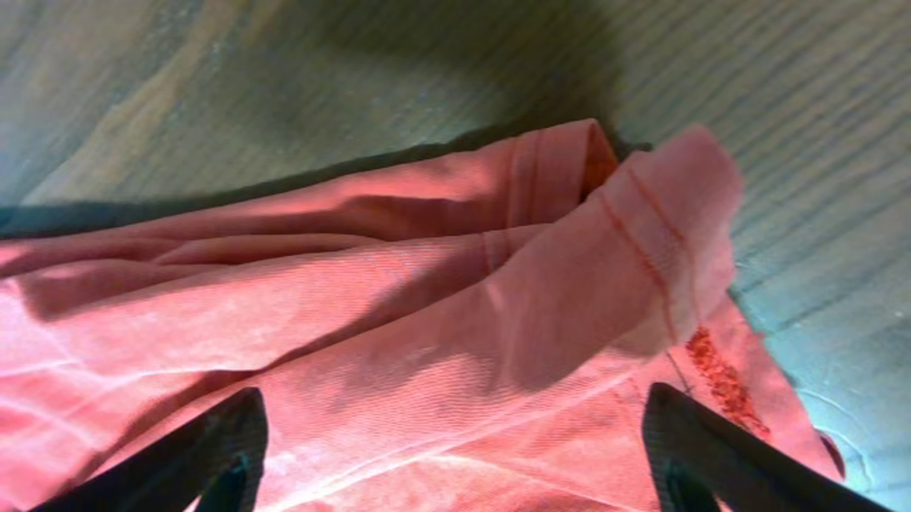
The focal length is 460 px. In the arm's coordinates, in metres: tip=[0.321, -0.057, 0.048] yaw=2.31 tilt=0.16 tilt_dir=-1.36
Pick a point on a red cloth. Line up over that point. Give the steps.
Red cloth: at (453, 310)
Spot straight below the gripper: (467, 344)
Offset right in the picture ≈ -0.005 m
Offset up in the picture ≈ 0.007 m
Picture right, in the arm's axes = (cos(yaw), sin(yaw)) = (cos(2.31), sin(2.31)) = (-0.674, 0.739)
Picture up, in the arm's axes = (-sin(yaw), cos(yaw)) = (-0.739, -0.674)
Move = offset right · picture right + offset up · picture up = -0.005 · (-0.674, 0.739) + 0.007 · (-0.739, -0.674) = (-0.002, -0.008) m
Target = tip + move = (0.321, -0.057) + (-0.002, -0.008) = (0.319, -0.065) m
Distance to move = √((-0.002)² + (-0.008)²) = 0.008 m
Lined up to begin with (within 0.02 m)? 0.008 < 0.02, so yes
